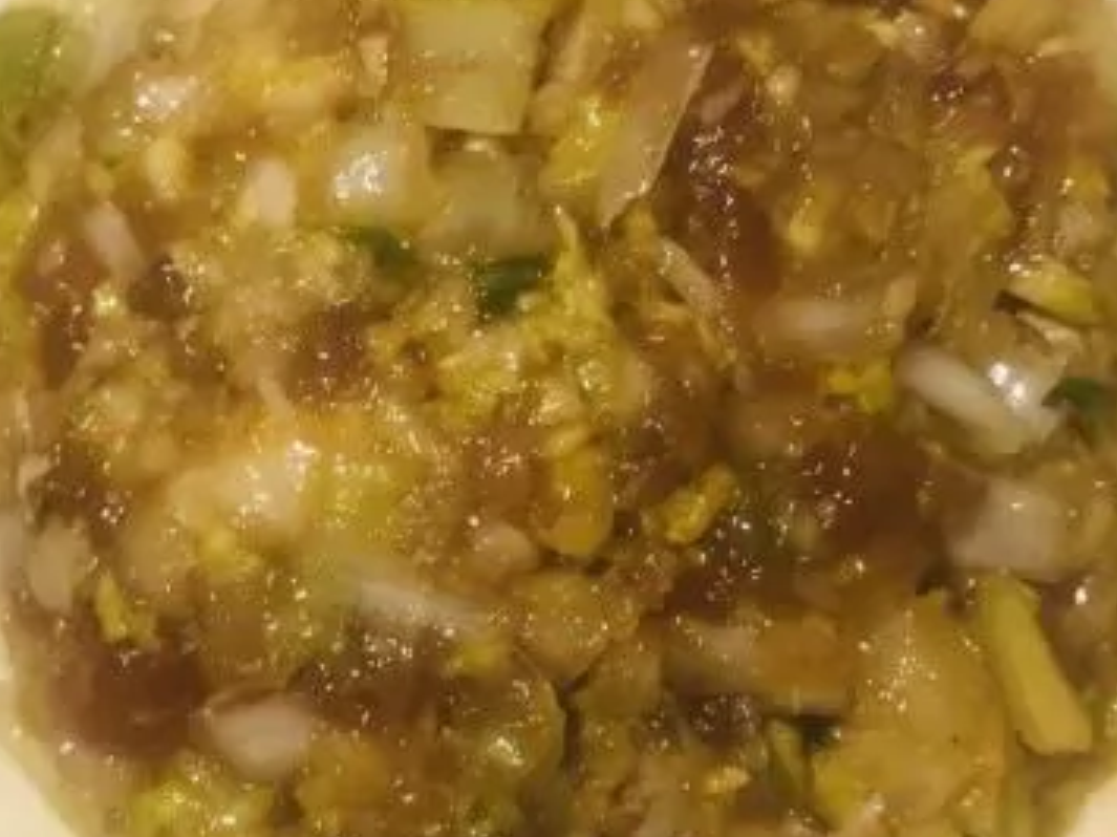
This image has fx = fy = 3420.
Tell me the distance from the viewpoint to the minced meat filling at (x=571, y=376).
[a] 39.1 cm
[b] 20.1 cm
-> b
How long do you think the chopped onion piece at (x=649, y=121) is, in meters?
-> 0.012 m.
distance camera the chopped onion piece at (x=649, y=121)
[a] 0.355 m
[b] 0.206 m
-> b
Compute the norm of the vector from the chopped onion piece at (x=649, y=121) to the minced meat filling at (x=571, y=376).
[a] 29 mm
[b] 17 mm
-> b
